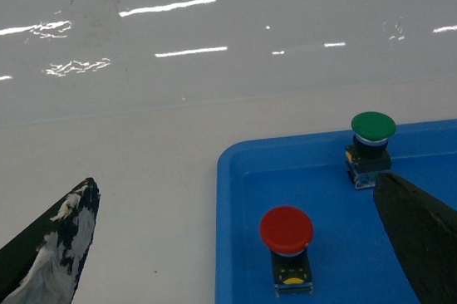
1. Which side of the image would the green button near 372,125 move toward on its way to the red button near 285,229, the left or the right?
Left.
2. If the robot picked up the green button near 372,125, which way would it have to carry it in the image to reach the red button near 285,229, down or up?
Down.
3. Does a 10 cm forward stroke of the gripper leave the fingertips short of the green button near 372,125?
Yes.
